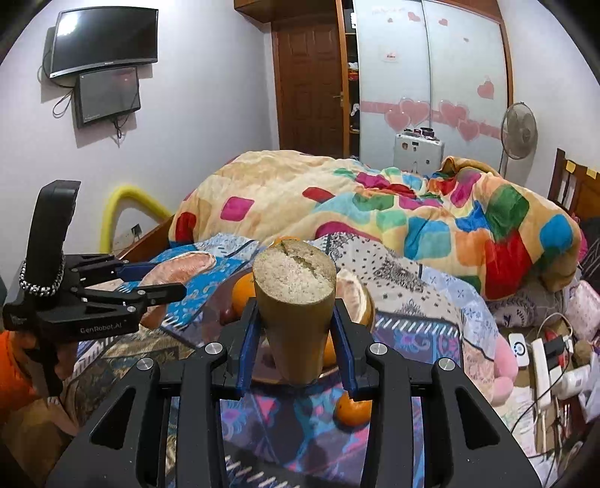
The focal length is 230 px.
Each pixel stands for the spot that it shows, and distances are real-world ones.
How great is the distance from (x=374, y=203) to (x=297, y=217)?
232 mm

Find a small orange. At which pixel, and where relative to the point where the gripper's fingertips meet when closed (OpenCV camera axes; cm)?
(352, 411), offset (4.5, 9.0, 1.6)

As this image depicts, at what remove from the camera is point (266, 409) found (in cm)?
17.0

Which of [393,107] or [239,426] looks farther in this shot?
[393,107]

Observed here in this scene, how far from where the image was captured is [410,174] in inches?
37.01

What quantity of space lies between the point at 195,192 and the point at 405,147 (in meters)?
1.394

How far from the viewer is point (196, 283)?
328mm

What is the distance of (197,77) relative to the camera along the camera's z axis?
1.316 metres

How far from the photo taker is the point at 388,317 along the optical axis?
0.825 ft

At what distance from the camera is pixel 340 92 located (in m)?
2.057

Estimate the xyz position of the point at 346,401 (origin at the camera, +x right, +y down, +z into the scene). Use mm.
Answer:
(43, 122, 154)

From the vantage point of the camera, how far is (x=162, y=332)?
24.7 centimetres

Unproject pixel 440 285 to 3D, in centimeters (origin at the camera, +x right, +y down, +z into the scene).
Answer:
(29.7, 7.3, 39.7)

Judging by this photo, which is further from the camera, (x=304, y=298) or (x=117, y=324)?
(x=117, y=324)

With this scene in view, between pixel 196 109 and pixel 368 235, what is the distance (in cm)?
167.8

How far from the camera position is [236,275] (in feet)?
1.024

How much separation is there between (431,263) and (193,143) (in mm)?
1705
